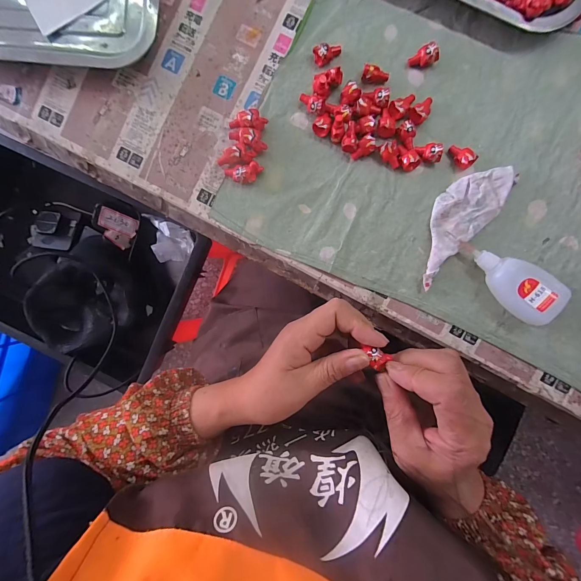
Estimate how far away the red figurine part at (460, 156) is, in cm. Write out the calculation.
Edge pixels: (450, 146), (470, 166)
Actual span ≈ 2.7 cm
Span in the image = √((470 − 450)² + (166 − 146)²) = 28 px
Focal length ≈ 310 px
Depth = focal length × actual span / span in the image = 310 × 2.7 / 28 = 29.9 cm
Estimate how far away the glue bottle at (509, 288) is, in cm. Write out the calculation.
Edge pixels: (459, 246), (560, 313)
Actual span ≈ 11.0 cm
Span in the image = √((560 − 459)² + (313 − 246)²) = 121 px
Depth = focal length × actual span / span in the image = 310 × 11.0 / 121 = 28.2 cm
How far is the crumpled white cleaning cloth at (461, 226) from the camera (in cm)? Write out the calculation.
Edge pixels: (515, 175), (422, 276)
Actual span ≈ 13.0 cm
Span in the image = √((515 − 422)² + (276 − 175)²) = 137 px
Depth = focal length × actual span / span in the image = 310 × 13.0 / 137 = 29.4 cm
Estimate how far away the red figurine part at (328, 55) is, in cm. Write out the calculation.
Edge pixels: (312, 52), (341, 52)
Actual span ≈ 2.8 cm
Span in the image = 341 − 312 = 29 px
Depth = focal length × actual span / span in the image = 310 × 2.8 / 29 = 29.9 cm
